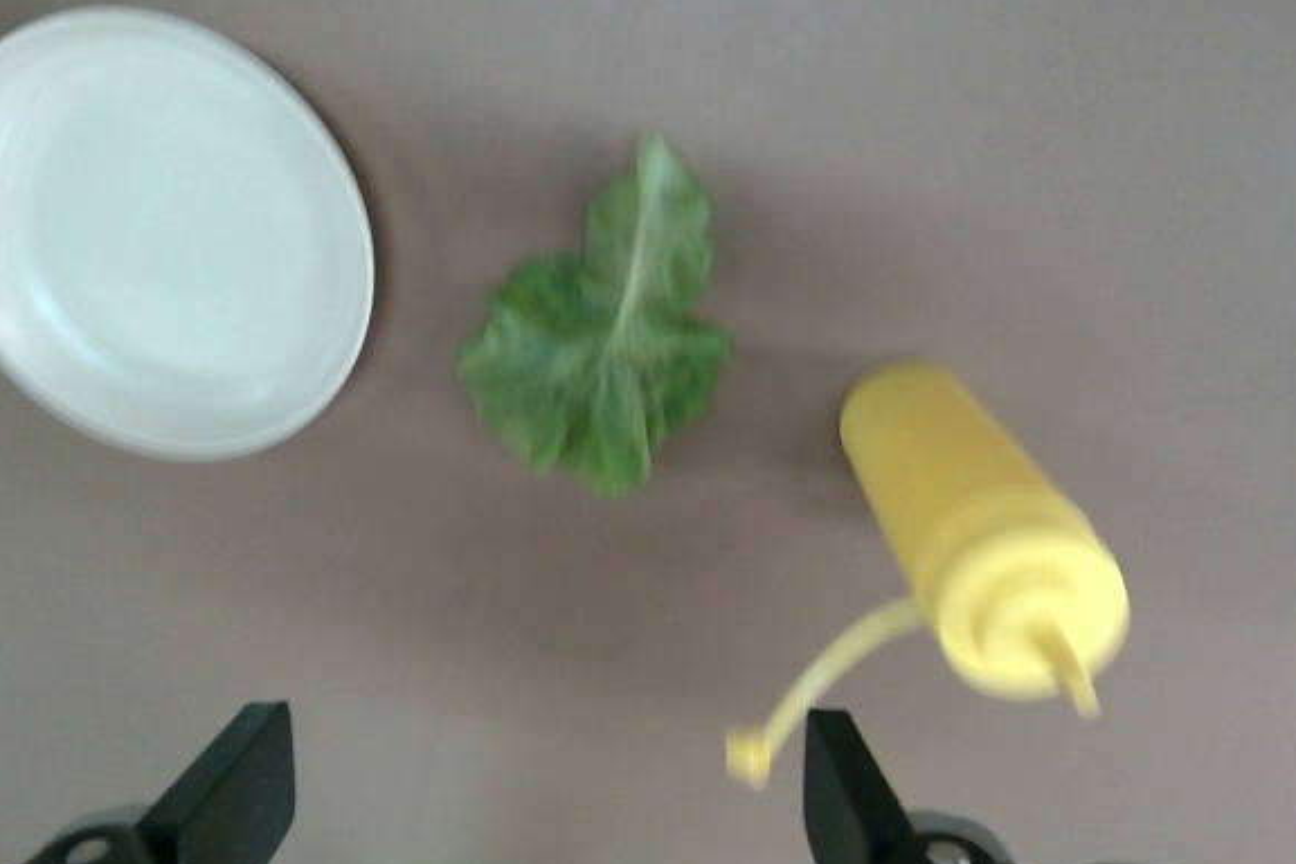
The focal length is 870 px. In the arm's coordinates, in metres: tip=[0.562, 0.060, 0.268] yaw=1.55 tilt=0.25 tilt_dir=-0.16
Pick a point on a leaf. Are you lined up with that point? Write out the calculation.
Leaf: pixel (592, 363)
Where the gripper would land: (604, 343)
Offset right in the picture: about -0.005 m
Offset up in the picture: about -0.010 m
Picture right, in the arm's axes = (cos(yaw), sin(yaw)) = (cos(1.55), sin(1.55)) = (0.021, 1.000)
Picture up, in the arm's axes = (-sin(yaw), cos(yaw)) = (-1.000, 0.021)
Move = offset right * picture right + offset up * picture up = -0.005 * (0.021, 1.000) + (-0.010) * (-1.000, 0.021) = (0.010, -0.005) m
New position = tip + move = (0.562, 0.060) + (0.010, -0.005) = (0.572, 0.055) m
Length of the move = sqrt(0.010^2 + (-0.005)^2) = 0.011 m
Lined up (within 0.02 m)? 0.011 < 0.02, so yes
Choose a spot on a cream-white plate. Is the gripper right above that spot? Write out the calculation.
Cream-white plate: pixel (151, 228)
Where the gripper would land: (604, 343)
Offset right in the picture: about -0.211 m
Offset up in the picture: about 0.054 m
Picture right, in the arm's axes = (cos(yaw), sin(yaw)) = (cos(1.55), sin(1.55)) = (0.021, 1.000)
Picture up, in the arm's axes = (-sin(yaw), cos(yaw)) = (-1.000, 0.021)
Move = offset right * picture right + offset up * picture up = -0.211 * (0.021, 1.000) + 0.054 * (-1.000, 0.021) = (-0.058, -0.210) m
New position = tip + move = (0.562, 0.060) + (-0.058, -0.210) = (0.504, -0.150) m
Length of the move = sqrt((-0.058)^2 + (-0.210)^2) = 0.218 m
Lined up (within 0.02 m)? 0.218 >= 0.02, so no
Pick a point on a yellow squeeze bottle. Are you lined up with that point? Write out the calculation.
Yellow squeeze bottle: pixel (1018, 588)
Where the gripper would land: (604, 343)
Offset right in the picture: about 0.136 m
Offset up in the picture: about -0.036 m
Picture right, in the arm's axes = (cos(yaw), sin(yaw)) = (cos(1.55), sin(1.55)) = (0.021, 1.000)
Picture up, in the arm's axes = (-sin(yaw), cos(yaw)) = (-1.000, 0.021)
Move = offset right * picture right + offset up * picture up = 0.136 * (0.021, 1.000) + (-0.036) * (-1.000, 0.021) = (0.039, 0.135) m
New position = tip + move = (0.562, 0.060) + (0.039, 0.135) = (0.601, 0.195) m
Length of the move = sqrt(0.039^2 + 0.135^2) = 0.141 m
Lined up (within 0.02 m)? 0.141 >= 0.02, so no
